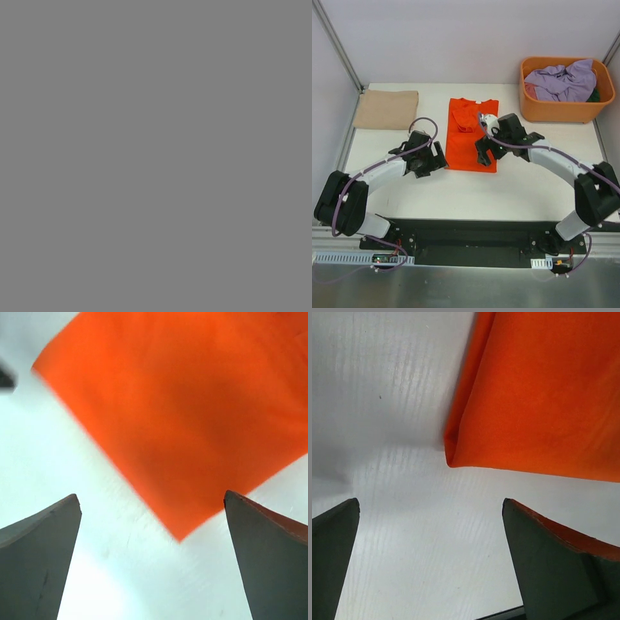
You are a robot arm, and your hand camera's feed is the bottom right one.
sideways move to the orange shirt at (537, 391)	Right 7 cm.
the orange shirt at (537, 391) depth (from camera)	17 cm.
